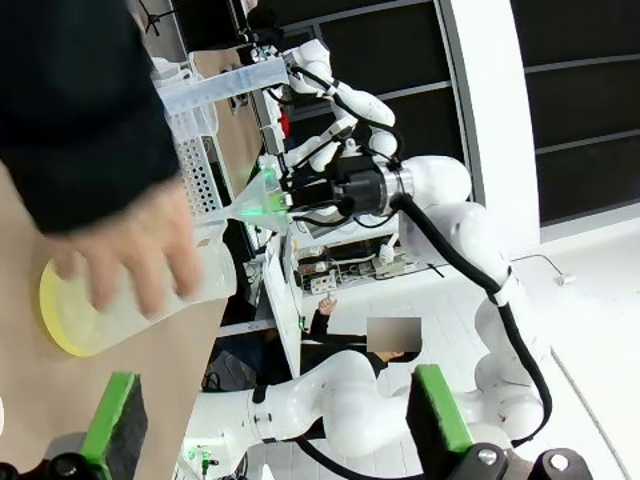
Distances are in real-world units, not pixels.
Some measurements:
<question>Please give distance of point [235, 56] from point [550, 332]. Roughly is fine. Answer in a sentence.</question>
<answer>The direct distance between point [235, 56] and point [550, 332] works out to 324 centimeters.</answer>
<question>How far is it from point [231, 52] over to point [464, 327]? Roughly is fine. Tell me briefly.</question>
<answer>The distance from point [231, 52] to point [464, 327] is 303 centimeters.</answer>
<question>Along the viewing direction, how far away is point [464, 327]? Roughly is fine. Tell me briefly.</question>
<answer>The range from the camera to point [464, 327] is 412 centimeters.</answer>
<question>which one closer to camera, point [32, 283] or point [235, 56]? Answer in a sentence.</question>
<answer>Between point [32, 283] and point [235, 56], the one that comes first in depth is point [32, 283].</answer>
<question>What is the distance between the camera and point [264, 80]? Roughly is fine. Tell me briefly.</question>
<answer>The range from the camera to point [264, 80] is 58 centimeters.</answer>
<question>Point [548, 80] vs point [231, 52], which is nearer the lens? Answer in a sentence.</question>
<answer>For point [548, 80] versus point [231, 52], closer to the camera is point [231, 52].</answer>
<question>I need to know if point [550, 332] is closer than 200 centimeters to the camera. Reply YES or NO.</question>
<answer>NO.</answer>
